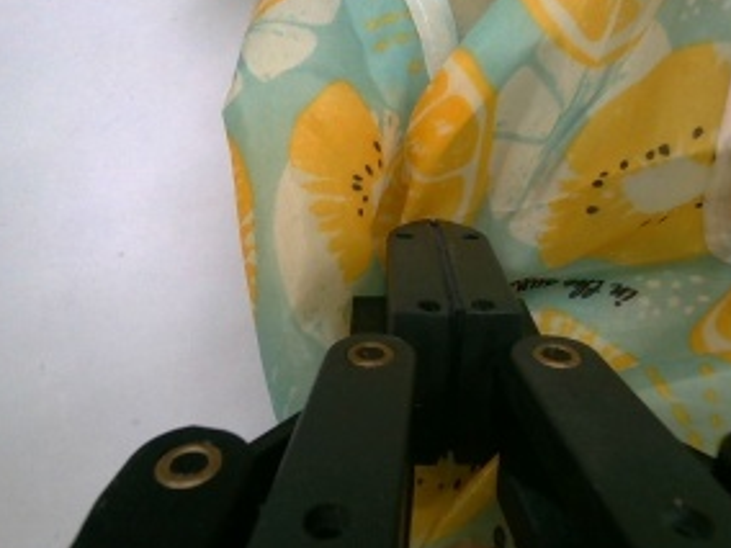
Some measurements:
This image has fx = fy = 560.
Is the spot at <227, 207> less than 9 inches away from where the picture was taken?
yes
What's the range from the camera to the spot at <480, 232>? (Unit: inches)
3.3 inches
What's the distance from my viewpoint to the spot at <513, 297>? (Unit: inches)
2.7 inches
